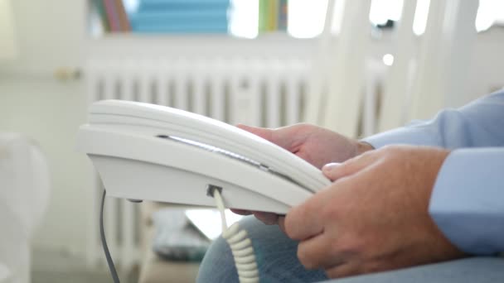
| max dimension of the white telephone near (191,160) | 205 millimeters. |
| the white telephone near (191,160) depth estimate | 758 millimeters. |
